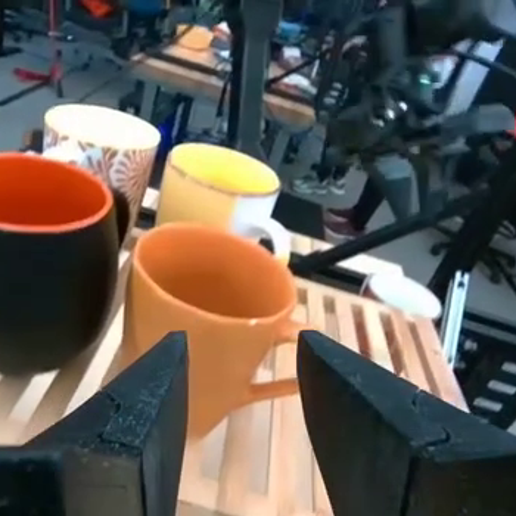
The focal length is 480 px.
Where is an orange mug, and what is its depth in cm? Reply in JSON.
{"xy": [211, 288], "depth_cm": 27.7}
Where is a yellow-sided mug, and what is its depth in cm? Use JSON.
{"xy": [227, 205], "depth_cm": 33.1}
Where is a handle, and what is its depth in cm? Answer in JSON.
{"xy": [282, 388], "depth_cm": 26.6}
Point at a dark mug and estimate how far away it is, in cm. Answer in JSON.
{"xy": [27, 230], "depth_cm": 21.8}
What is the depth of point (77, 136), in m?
0.333
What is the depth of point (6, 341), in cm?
25.0
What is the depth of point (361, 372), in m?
0.082
